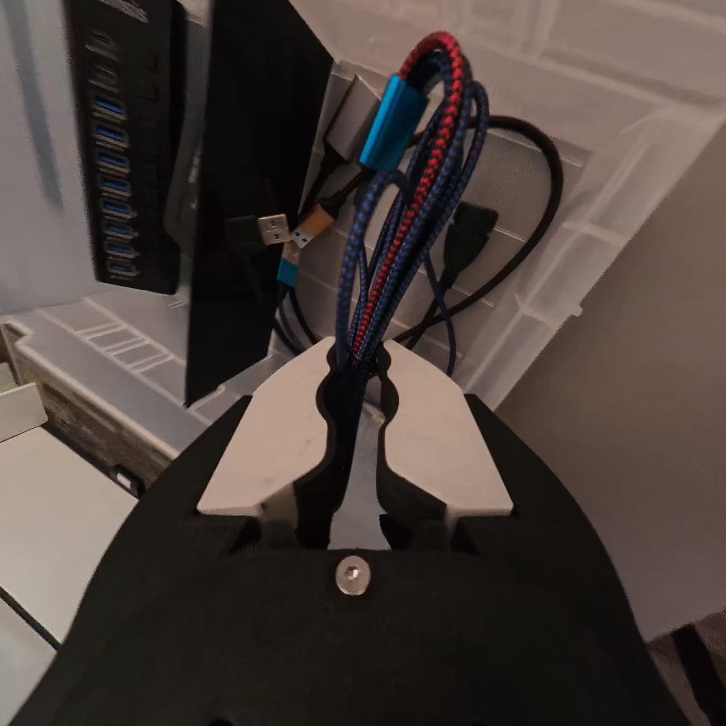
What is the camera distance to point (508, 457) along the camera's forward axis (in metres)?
0.074

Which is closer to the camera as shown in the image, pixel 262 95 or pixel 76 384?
pixel 262 95

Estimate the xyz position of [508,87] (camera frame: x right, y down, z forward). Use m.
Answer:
(0.063, -0.120, 0.132)

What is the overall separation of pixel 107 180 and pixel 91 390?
0.422ft

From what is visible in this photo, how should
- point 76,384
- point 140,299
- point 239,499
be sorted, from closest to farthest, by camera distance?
1. point 239,499
2. point 76,384
3. point 140,299

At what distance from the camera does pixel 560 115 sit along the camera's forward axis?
0.129 metres

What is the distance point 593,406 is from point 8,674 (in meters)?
2.756

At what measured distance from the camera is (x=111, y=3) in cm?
14.7

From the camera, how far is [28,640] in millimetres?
1606

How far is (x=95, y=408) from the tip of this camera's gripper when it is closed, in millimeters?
2680

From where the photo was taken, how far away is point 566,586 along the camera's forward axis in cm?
5.2

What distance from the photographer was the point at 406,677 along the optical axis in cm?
4.0

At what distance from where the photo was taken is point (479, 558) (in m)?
0.052

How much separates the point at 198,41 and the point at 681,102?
0.758 feet

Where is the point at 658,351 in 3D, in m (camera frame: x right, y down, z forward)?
(0.143, -0.005, 0.148)

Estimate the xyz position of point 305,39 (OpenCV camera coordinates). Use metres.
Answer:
(-0.025, -0.139, 0.131)

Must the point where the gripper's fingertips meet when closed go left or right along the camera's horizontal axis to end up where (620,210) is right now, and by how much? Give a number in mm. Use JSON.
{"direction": "right", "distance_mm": 84}

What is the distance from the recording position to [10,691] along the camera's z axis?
1468mm

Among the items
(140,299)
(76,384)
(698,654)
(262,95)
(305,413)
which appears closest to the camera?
(305,413)

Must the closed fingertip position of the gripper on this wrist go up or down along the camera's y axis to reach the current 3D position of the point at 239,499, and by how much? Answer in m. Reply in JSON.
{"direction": "down", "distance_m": 0.038}

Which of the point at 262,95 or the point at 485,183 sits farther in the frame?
the point at 485,183

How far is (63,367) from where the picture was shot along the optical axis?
0.590 ft

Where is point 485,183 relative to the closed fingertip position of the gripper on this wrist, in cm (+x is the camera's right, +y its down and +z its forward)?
(6.0, -7.8, 0.4)

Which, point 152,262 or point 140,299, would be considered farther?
point 140,299

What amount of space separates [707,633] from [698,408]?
148.4cm

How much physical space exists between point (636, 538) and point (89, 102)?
40.3 cm

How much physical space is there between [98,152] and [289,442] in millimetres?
222
